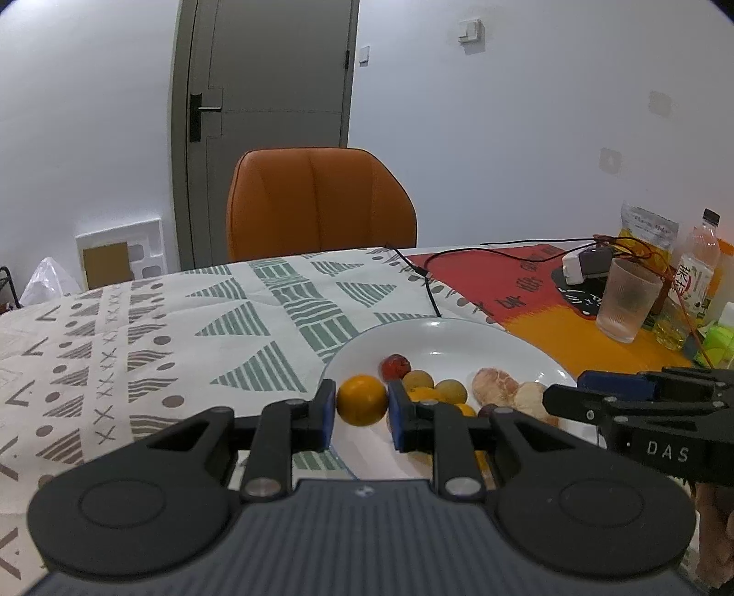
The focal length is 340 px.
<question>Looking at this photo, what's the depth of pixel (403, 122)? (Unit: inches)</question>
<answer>I'd estimate 48.0 in.</answer>
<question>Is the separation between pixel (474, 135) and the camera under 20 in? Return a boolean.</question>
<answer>false</answer>
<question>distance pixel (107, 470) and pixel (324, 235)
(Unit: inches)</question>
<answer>Somewhere around 30.5 in.</answer>
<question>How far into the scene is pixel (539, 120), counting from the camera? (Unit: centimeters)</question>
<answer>The depth is 71.8 cm.</answer>
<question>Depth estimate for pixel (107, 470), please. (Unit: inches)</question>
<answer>Around 2.0 in.</answer>
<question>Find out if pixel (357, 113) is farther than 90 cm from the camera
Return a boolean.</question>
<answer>true</answer>
